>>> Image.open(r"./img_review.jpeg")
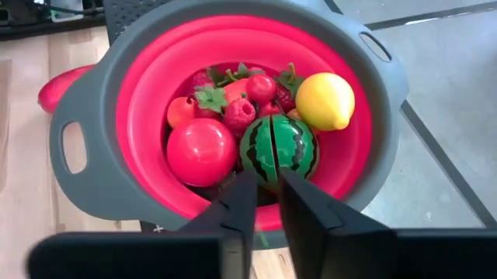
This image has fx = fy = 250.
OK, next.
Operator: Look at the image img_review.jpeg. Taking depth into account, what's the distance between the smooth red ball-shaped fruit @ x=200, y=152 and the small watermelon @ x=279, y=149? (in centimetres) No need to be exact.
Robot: 6 cm
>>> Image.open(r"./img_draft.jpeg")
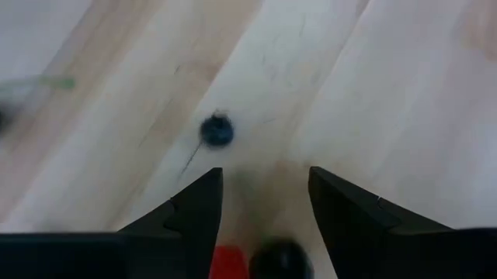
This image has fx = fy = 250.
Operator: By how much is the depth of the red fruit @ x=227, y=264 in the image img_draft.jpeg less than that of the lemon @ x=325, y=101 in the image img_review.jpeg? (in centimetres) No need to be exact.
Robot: 8 cm
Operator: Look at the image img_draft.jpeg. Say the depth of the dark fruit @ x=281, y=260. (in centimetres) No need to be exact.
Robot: 10 cm
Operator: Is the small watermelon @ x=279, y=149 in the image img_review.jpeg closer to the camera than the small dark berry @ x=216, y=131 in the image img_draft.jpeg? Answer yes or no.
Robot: No
